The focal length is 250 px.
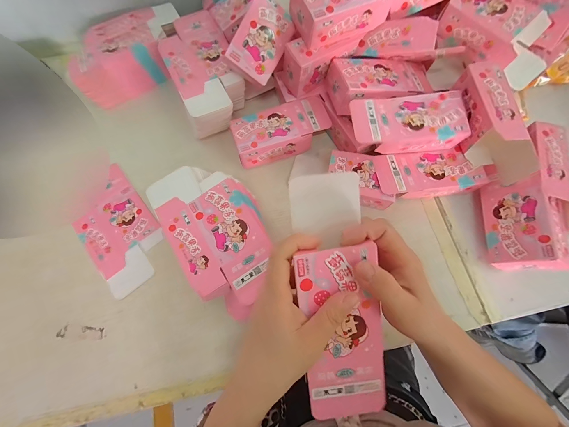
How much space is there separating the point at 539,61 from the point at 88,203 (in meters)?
0.761

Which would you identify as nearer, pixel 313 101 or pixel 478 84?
pixel 478 84

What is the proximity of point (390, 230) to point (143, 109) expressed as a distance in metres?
0.510

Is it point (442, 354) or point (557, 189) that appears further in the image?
point (557, 189)

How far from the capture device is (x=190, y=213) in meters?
0.343

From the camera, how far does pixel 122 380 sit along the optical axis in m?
0.345

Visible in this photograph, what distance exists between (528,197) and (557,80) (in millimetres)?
325

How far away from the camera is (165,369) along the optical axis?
0.351 metres

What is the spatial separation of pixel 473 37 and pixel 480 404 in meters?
0.480

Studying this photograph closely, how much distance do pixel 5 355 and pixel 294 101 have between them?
1.988ft

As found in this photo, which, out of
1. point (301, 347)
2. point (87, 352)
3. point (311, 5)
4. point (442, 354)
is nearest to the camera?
point (301, 347)

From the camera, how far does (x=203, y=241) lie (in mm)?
331

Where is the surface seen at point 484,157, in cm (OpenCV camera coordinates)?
(31.7, -8.8, 39.3)

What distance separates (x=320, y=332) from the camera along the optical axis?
0.194 meters

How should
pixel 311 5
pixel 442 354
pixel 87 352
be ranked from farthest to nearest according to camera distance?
1. pixel 87 352
2. pixel 311 5
3. pixel 442 354

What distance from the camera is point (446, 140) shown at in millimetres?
362

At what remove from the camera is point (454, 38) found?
0.388 metres

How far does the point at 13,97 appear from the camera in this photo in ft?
1.455

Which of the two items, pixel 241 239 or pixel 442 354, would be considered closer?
pixel 442 354

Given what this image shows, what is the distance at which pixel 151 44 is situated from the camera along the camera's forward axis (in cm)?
43.8

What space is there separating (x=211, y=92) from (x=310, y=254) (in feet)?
1.123

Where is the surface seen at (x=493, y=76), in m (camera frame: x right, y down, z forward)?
(0.287, -0.188, 0.340)

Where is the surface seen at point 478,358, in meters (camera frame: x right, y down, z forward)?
(0.191, 0.143, 0.243)
